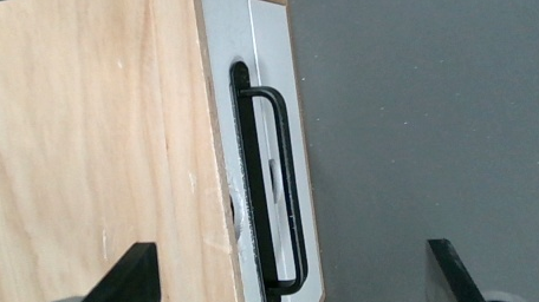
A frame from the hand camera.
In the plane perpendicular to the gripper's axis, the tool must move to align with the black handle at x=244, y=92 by 48 mm to the left and 51 mm up.
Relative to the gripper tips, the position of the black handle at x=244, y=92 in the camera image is higher.
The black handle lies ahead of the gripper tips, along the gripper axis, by 182 mm.
